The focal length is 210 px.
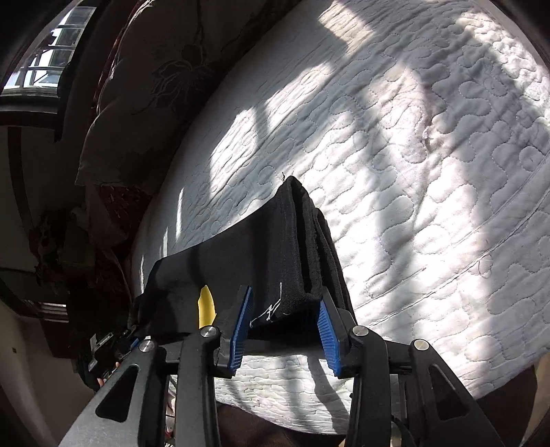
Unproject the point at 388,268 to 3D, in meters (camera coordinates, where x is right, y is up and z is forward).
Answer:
(0.066, -0.020, 0.116)

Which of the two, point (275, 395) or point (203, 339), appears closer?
point (203, 339)

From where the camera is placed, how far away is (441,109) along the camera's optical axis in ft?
0.292

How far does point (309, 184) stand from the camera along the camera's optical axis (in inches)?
6.36

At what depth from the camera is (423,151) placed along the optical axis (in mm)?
101

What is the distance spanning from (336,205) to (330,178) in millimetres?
21

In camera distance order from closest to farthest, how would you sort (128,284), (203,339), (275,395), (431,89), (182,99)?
(203,339) → (431,89) → (275,395) → (182,99) → (128,284)

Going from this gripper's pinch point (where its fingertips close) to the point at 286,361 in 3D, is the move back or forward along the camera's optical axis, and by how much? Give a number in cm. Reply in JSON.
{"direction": "forward", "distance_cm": 4.0}

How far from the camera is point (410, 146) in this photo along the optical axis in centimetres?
10.7

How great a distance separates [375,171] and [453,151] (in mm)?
56

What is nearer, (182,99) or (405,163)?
(405,163)

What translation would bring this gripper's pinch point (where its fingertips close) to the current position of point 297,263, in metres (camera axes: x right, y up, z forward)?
(0.008, 0.021, -0.013)

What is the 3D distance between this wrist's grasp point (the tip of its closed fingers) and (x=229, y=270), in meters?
0.083

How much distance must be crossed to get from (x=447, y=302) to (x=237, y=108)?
1.005ft

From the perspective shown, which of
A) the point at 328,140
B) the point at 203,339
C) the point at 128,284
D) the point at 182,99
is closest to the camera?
the point at 203,339

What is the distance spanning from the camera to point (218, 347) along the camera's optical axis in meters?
0.070

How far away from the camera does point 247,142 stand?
22.2cm

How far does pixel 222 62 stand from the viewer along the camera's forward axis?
28.8 centimetres

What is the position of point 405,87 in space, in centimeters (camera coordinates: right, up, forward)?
(9.0, 10.6, 10.4)

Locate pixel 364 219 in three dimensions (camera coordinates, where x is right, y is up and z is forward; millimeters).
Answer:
(54, 11, 130)

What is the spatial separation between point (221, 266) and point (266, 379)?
0.429 ft

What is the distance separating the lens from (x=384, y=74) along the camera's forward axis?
0.115 meters

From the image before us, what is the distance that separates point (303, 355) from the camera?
6.18 inches

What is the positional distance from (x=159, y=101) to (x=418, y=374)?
1.619 ft

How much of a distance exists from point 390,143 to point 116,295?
1130mm

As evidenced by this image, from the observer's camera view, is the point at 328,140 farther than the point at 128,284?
No

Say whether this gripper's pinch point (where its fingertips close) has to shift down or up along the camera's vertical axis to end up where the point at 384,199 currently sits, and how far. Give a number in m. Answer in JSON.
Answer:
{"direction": "up", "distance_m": 0.059}
